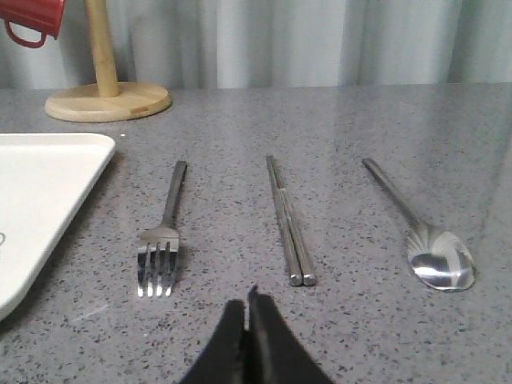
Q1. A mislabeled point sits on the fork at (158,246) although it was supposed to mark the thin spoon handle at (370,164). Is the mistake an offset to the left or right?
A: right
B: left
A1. B: left

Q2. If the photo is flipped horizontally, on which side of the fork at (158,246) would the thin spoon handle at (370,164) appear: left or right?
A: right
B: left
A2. B: left

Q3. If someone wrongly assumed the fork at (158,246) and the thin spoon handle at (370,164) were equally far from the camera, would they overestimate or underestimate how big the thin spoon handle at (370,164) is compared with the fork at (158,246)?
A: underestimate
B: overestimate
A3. A: underestimate

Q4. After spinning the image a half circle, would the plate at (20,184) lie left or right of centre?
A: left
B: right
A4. B: right

